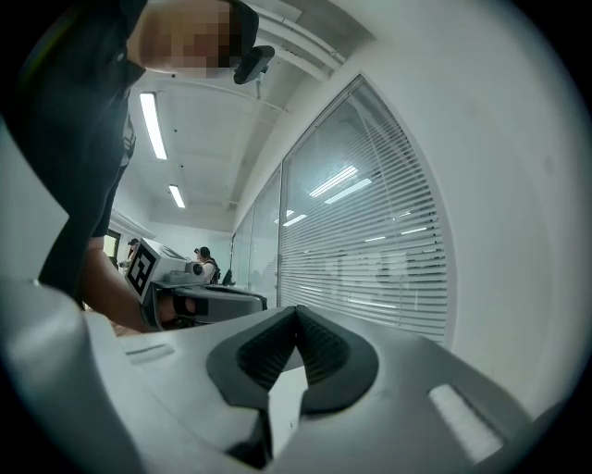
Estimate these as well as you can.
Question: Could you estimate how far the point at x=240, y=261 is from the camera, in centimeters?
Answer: 296.2

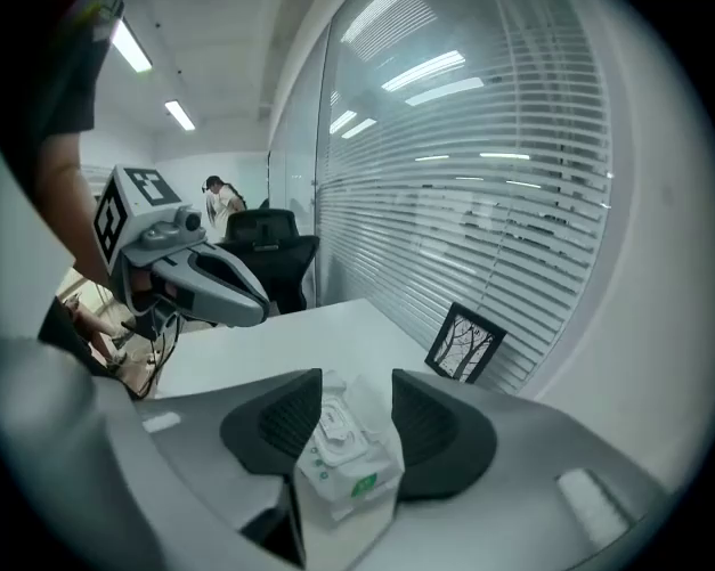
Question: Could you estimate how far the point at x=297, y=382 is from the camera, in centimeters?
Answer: 7.6

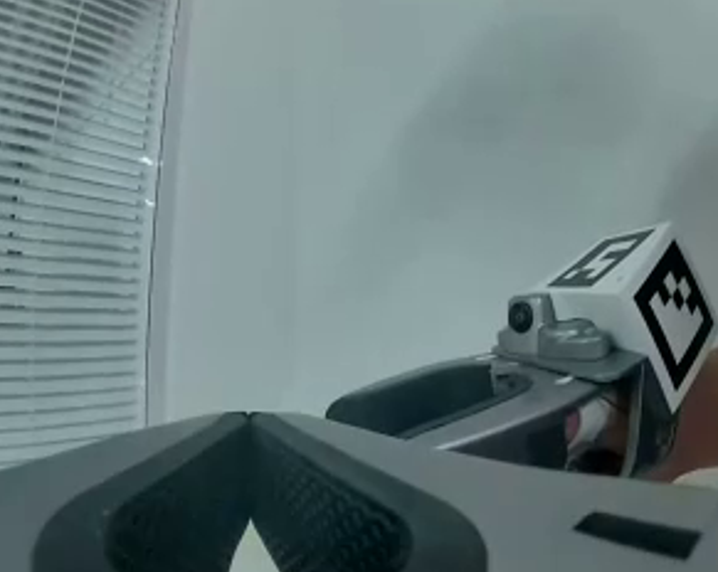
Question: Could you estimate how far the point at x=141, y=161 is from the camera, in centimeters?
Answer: 49.3

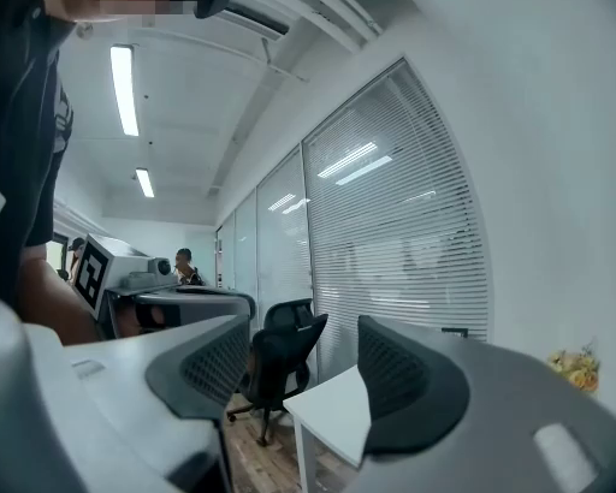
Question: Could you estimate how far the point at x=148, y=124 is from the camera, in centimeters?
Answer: 197.8

